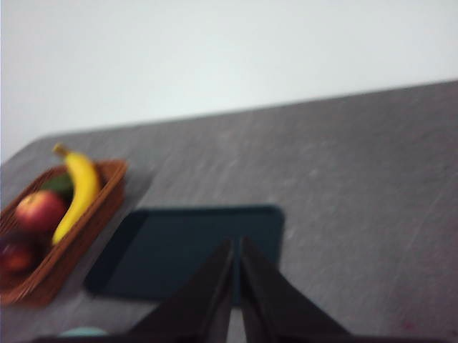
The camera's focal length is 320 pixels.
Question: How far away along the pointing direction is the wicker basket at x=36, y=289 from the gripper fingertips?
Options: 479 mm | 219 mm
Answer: 219 mm

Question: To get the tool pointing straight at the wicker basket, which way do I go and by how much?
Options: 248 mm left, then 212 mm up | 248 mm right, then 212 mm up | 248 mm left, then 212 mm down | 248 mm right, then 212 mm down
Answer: 248 mm left, then 212 mm down

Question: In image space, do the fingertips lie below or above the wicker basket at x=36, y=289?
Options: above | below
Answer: above

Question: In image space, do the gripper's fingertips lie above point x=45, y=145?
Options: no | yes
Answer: no

